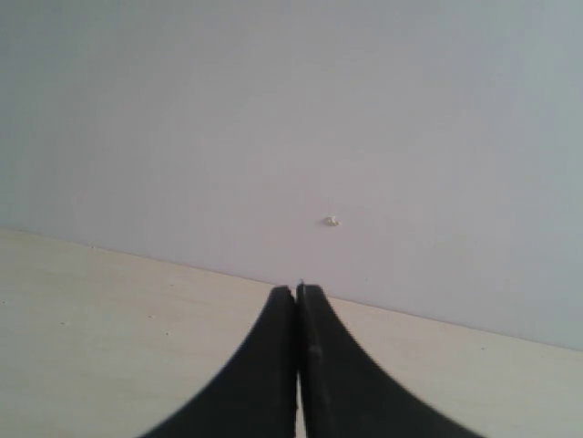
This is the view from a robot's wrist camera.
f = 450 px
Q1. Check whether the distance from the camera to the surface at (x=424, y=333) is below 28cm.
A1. no

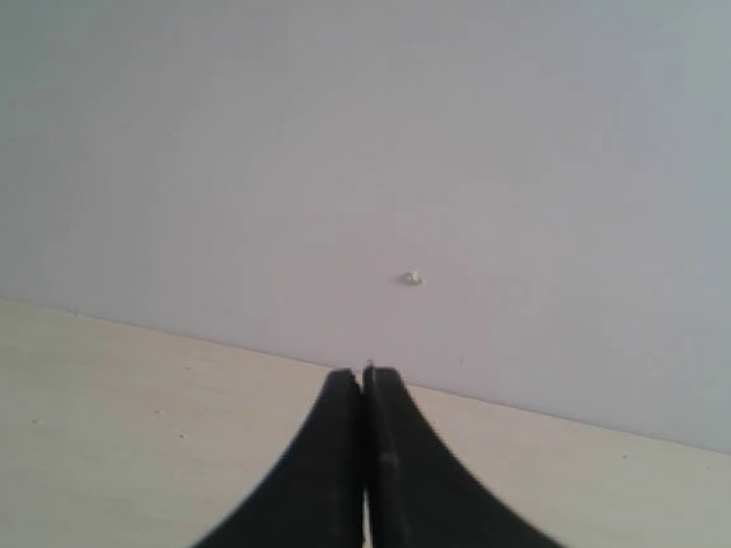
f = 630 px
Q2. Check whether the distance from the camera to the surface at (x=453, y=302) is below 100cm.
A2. yes

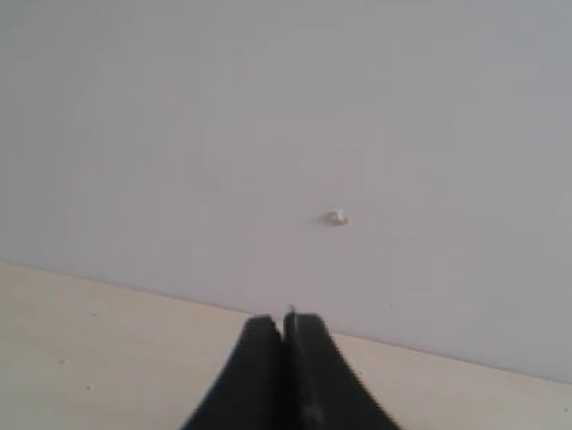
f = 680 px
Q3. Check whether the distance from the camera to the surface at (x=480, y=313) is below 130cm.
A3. yes

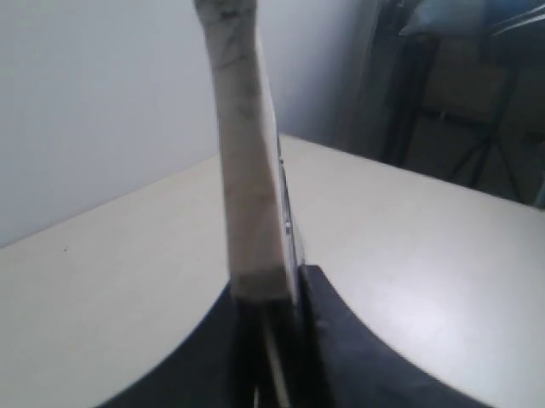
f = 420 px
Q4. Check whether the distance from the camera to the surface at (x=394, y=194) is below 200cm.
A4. yes

